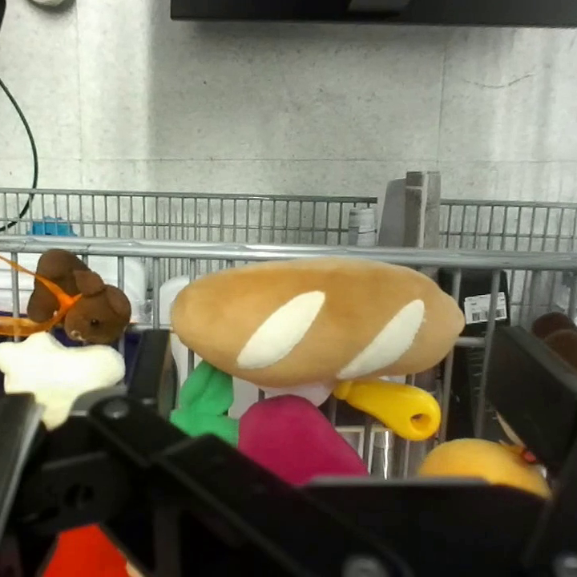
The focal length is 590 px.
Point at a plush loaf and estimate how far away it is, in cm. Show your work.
Location: (316, 320)
Endpoints: (312, 258), (321, 383)
Size in pixels = sqrt((321 - 312)**2 + (383 - 258)**2) = 125 px
Real size ~ 5.9 cm
Distance = focal length * real size / size in pixels = 590 * 5.9 / 125 = 27.8 cm
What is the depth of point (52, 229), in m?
1.003
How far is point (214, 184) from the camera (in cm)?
102.5
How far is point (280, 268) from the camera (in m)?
0.279
